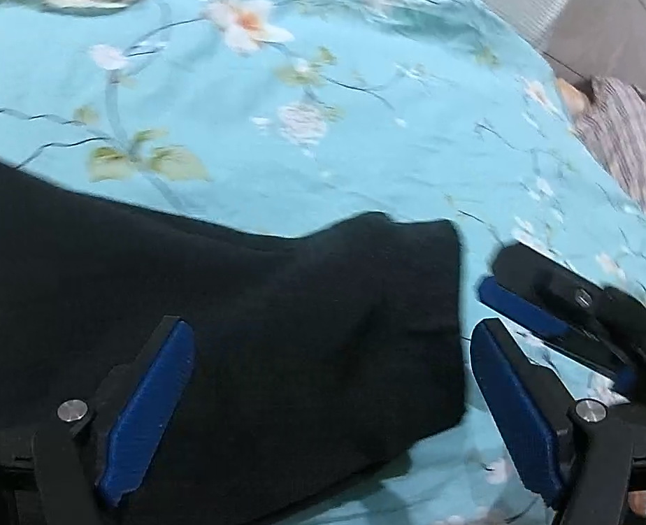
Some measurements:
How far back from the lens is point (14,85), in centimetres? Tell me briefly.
From the viewpoint of this photo, point (14,85) is 22.9 centimetres away.

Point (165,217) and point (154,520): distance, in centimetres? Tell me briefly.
The distance from point (165,217) to point (154,520) is 12.9 centimetres.

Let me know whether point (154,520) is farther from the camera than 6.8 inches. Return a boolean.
false

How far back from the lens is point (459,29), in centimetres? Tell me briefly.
Along the camera's viewing axis, point (459,29) is 59.9 centimetres out.

